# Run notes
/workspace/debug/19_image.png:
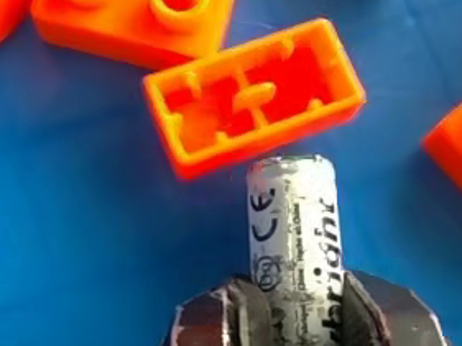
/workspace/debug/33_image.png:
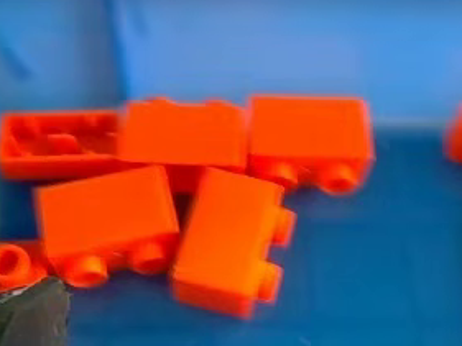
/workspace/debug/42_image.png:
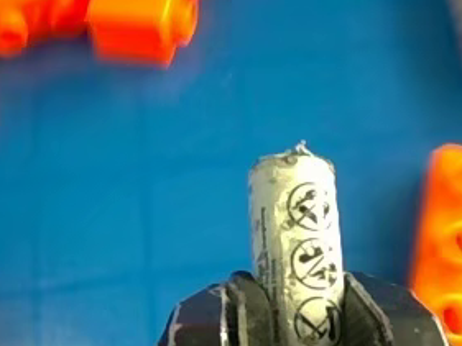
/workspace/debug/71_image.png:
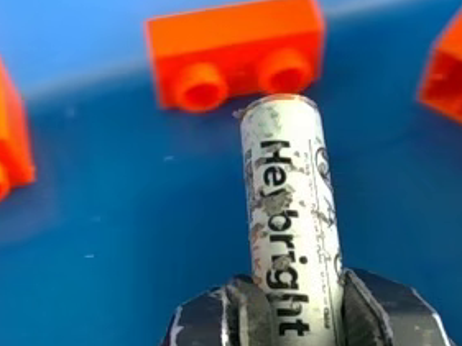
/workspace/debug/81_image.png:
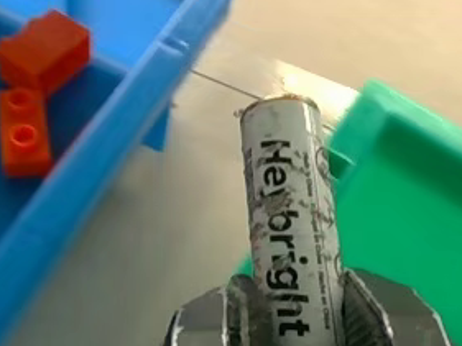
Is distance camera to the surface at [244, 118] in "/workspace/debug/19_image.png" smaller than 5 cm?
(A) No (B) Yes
A
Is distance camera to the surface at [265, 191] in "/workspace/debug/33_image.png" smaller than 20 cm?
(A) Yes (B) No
A
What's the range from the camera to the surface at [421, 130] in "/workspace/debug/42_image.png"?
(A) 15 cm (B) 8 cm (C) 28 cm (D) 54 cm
A
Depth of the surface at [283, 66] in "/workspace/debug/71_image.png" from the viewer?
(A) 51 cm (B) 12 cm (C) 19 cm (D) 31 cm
B
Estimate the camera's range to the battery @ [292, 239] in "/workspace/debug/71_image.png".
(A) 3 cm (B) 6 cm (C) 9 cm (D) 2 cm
C
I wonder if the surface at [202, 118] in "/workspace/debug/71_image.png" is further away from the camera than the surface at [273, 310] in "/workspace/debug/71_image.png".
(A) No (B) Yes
B
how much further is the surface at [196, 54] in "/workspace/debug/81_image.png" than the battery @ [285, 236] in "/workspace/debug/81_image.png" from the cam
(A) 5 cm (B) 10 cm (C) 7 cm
B
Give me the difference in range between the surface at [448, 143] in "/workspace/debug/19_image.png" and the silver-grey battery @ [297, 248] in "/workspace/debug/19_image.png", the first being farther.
2 cm
